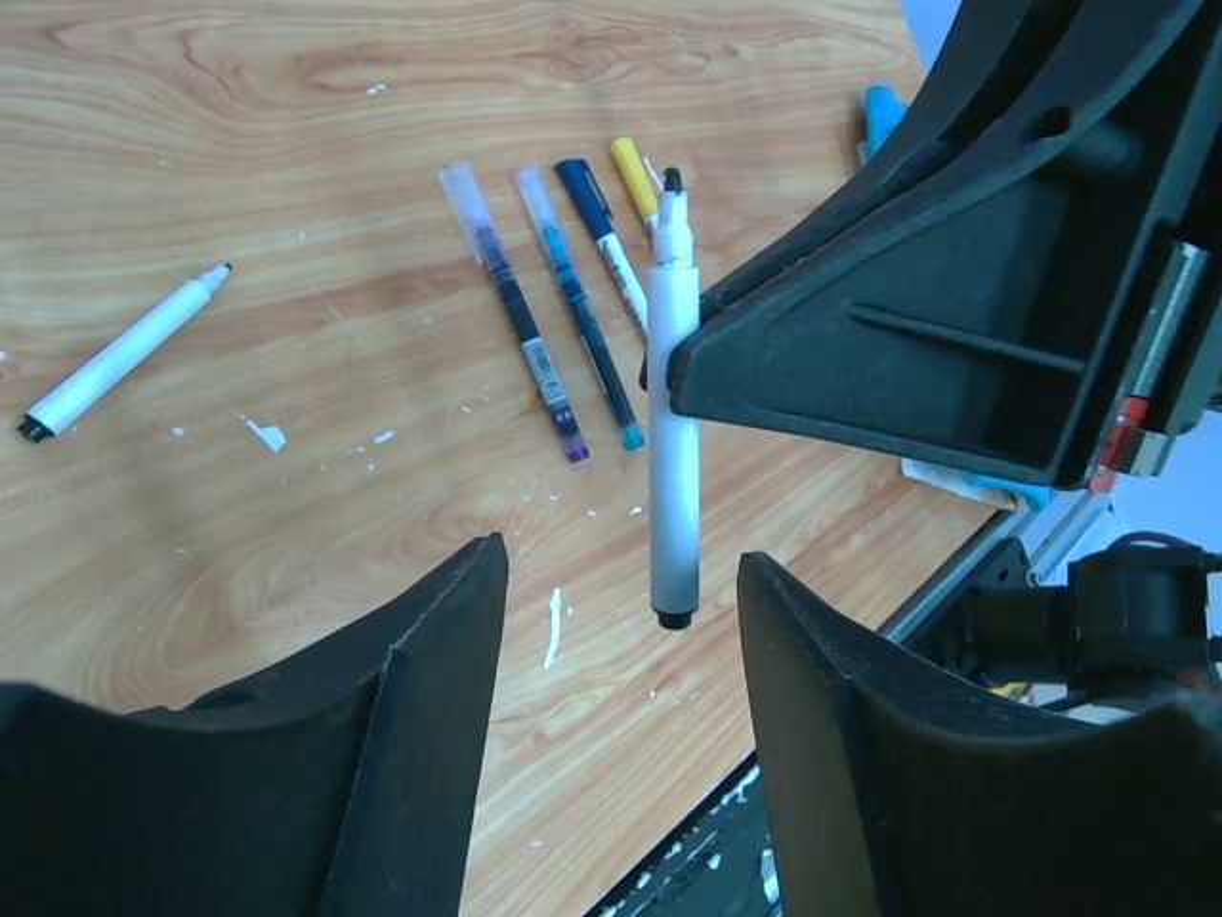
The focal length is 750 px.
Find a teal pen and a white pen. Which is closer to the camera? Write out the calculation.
Teal pen: at (531, 182), depth: about 34.9 cm
White pen: at (73, 396), depth: about 22.5 cm
Compare the depths: 22.5 < 34.9
Answer: white pen
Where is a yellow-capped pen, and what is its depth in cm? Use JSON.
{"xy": [631, 163], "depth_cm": 38.8}
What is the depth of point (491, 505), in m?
0.313
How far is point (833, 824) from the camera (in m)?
0.075
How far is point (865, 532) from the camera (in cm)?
46.8
